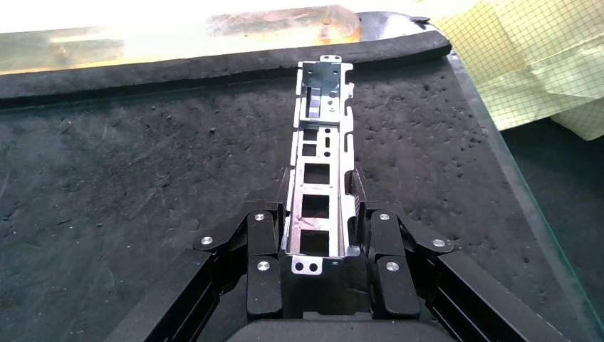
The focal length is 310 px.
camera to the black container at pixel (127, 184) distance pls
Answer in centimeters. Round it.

It's roughly 18 cm from the lens.

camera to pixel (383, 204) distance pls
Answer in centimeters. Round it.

It's roughly 13 cm from the lens.

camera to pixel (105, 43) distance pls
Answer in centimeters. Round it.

It's roughly 22 cm from the lens.

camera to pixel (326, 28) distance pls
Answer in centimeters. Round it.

It's roughly 24 cm from the lens.

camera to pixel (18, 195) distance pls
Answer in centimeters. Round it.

It's roughly 17 cm from the lens.

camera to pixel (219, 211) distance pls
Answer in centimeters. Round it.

It's roughly 17 cm from the lens.

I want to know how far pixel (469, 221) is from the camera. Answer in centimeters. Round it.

Around 18 cm.

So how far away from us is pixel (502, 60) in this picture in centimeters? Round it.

About 29 cm.

